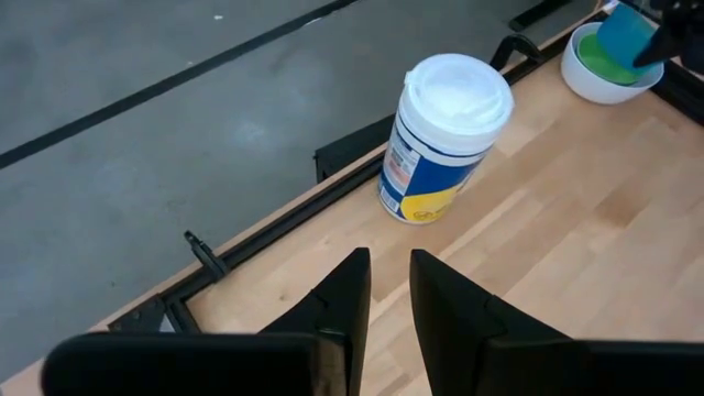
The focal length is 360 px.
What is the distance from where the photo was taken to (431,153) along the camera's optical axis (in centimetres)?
35.2

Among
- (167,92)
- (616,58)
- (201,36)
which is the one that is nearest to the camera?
(616,58)

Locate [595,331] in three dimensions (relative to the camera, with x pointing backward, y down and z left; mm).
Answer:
(-457, 169, -312)

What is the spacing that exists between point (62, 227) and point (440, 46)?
193.8 cm

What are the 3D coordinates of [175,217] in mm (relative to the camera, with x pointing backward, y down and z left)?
(-1403, 61, 712)

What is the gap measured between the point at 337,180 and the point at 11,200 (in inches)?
62.22

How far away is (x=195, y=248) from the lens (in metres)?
0.43

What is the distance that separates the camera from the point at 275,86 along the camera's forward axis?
173.1 centimetres

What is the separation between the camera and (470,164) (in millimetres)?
365

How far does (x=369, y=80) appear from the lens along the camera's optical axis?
1789 millimetres

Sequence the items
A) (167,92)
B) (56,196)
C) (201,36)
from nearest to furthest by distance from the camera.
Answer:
(56,196)
(167,92)
(201,36)

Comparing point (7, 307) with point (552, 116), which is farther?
point (7, 307)

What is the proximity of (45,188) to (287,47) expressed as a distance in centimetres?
124.3

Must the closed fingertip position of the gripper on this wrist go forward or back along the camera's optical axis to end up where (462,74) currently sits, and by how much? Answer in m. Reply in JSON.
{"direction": "forward", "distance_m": 0.240}

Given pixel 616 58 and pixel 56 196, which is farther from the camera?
pixel 56 196

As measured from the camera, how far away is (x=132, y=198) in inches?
56.07

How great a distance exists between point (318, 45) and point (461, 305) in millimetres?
2003

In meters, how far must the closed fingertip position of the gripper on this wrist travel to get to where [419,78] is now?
0.27

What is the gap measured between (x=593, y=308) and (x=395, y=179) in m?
0.32

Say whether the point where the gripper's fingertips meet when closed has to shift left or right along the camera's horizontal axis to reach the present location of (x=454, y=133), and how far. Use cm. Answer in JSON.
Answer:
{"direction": "right", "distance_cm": 8.0}

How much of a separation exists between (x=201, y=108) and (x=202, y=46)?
0.41 m

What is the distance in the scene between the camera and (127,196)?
4.681 feet

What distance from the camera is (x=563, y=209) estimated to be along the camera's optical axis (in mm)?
535

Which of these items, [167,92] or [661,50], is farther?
[167,92]

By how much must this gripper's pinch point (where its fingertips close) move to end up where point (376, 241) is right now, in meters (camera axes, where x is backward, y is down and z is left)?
(-0.381, 0.035, -0.019)

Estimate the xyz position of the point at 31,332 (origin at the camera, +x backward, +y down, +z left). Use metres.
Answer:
(-1.189, 0.441, 1.092)

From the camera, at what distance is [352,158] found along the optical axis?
0.96 meters
